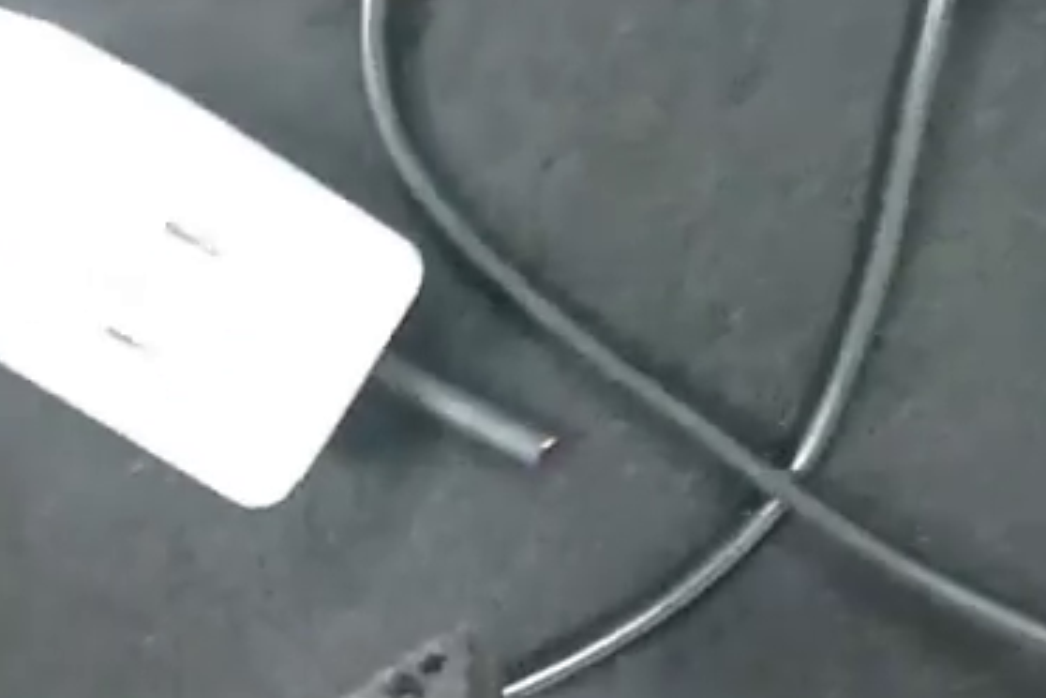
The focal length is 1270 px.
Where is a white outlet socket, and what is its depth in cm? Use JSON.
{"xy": [113, 305], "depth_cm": 13.0}
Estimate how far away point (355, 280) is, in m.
0.133
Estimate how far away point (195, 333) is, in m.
0.131
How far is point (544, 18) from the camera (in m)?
0.146
